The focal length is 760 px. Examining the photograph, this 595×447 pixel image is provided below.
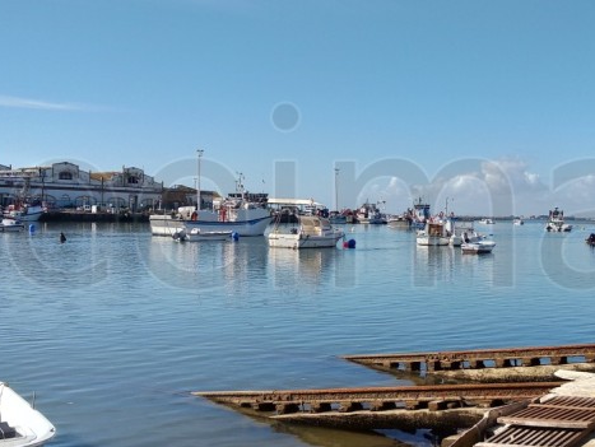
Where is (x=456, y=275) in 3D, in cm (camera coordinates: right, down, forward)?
(1125, 370, 5295)

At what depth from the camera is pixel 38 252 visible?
64.5 metres

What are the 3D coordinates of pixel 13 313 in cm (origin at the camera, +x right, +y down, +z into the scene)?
(-1110, 355, 3006)

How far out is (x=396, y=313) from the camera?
1263 inches

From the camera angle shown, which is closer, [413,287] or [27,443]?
[27,443]

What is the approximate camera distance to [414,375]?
64.5ft

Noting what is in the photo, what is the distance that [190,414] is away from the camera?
1564 cm

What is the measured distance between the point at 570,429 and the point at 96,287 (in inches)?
1350

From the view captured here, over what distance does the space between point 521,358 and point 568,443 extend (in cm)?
1025

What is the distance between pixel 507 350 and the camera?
61.9 ft

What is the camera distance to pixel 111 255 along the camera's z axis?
6484 cm

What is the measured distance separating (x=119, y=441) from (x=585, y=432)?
8294mm

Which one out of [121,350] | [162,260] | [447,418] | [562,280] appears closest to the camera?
[447,418]

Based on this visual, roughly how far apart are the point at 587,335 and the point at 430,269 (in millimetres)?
32383

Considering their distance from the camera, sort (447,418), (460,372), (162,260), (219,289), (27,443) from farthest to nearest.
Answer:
(162,260)
(219,289)
(460,372)
(447,418)
(27,443)

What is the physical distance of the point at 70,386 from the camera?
59.1 feet

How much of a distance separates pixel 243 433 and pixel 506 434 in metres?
6.26

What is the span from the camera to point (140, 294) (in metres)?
37.7

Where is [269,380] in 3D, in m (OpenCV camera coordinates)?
(-0.70, 3.99, 19.26)

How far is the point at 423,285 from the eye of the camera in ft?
147

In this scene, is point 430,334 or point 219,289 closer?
point 430,334

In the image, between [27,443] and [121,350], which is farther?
[121,350]

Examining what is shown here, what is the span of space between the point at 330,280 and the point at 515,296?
12.7 metres
